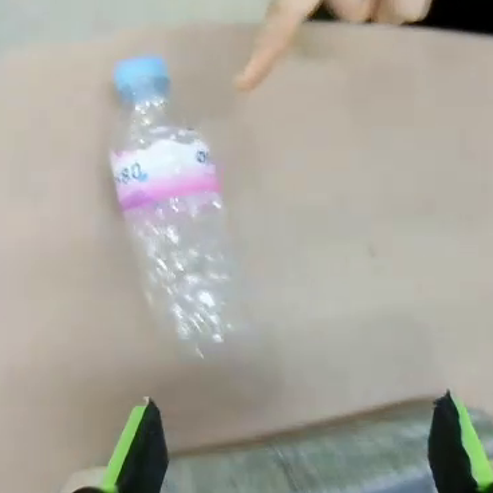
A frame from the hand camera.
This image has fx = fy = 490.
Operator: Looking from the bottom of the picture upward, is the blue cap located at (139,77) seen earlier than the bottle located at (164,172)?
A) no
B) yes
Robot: A) no
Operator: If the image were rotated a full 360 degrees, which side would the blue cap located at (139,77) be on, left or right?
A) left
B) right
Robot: A) left
